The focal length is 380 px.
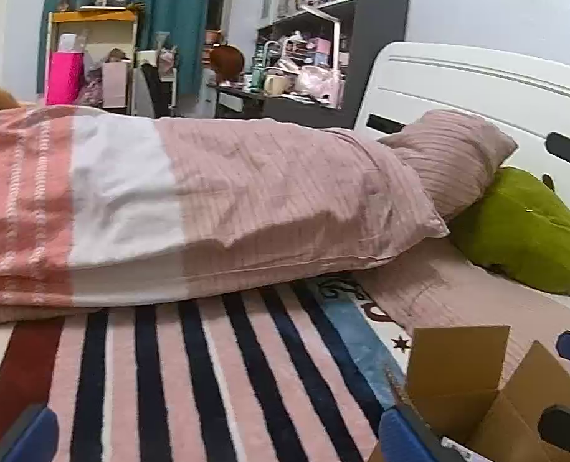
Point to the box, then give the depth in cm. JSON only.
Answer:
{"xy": [458, 379], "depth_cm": 32.4}

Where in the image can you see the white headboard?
(533, 112)

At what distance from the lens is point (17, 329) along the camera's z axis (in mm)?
408

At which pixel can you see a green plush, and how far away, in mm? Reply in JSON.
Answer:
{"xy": [521, 230], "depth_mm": 640}

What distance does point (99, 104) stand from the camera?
87.55 inches

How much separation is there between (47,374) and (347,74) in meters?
1.506

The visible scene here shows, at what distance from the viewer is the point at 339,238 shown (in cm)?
60.5

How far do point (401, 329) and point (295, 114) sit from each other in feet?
3.588

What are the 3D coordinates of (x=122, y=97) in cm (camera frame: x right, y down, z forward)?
(-101.5, -91.5, 224.6)

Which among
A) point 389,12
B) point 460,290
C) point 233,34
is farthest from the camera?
point 233,34

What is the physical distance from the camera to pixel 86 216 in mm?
481

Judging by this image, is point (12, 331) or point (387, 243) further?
point (387, 243)

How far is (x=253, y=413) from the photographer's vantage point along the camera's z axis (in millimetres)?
389

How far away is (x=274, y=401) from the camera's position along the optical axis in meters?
0.413

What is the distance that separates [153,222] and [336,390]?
33.1 centimetres

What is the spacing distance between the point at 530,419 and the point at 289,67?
5.438 feet

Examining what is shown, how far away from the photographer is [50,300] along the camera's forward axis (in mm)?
432

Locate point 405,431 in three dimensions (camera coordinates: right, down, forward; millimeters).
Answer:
(36, 53, 92)

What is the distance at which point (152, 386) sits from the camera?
1.284 ft

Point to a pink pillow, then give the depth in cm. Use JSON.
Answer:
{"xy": [452, 155], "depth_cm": 64.4}

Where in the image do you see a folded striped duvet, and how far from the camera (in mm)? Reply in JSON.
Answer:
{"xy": [128, 205], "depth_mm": 503}

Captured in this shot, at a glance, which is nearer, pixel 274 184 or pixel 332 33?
pixel 274 184
